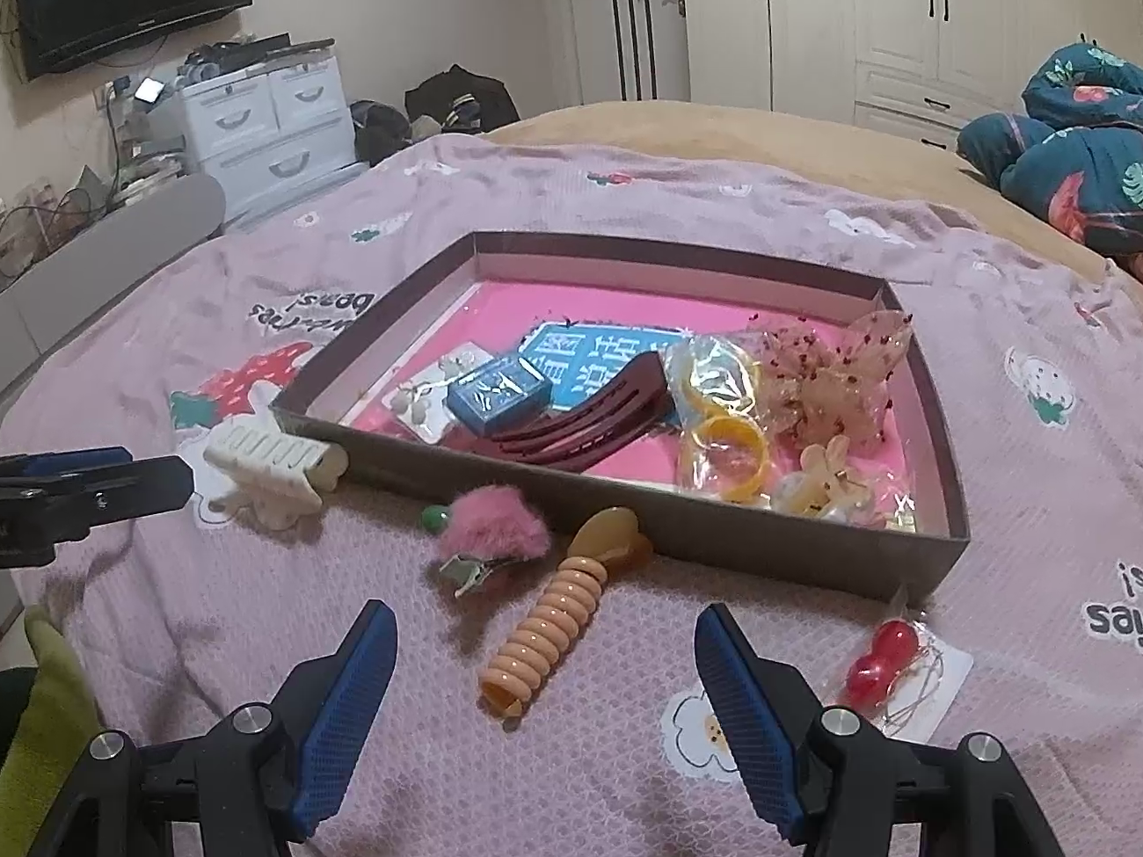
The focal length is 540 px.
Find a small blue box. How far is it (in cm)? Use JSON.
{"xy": [498, 395], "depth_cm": 24.2}
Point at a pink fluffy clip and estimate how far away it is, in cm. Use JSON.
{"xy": [493, 535], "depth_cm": 17.9}
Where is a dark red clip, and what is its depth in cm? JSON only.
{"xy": [595, 431], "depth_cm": 24.5}
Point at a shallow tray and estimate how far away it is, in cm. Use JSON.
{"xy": [885, 545], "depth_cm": 15.7}
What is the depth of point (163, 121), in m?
0.93
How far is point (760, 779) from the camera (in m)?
0.07
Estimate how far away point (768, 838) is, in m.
0.12
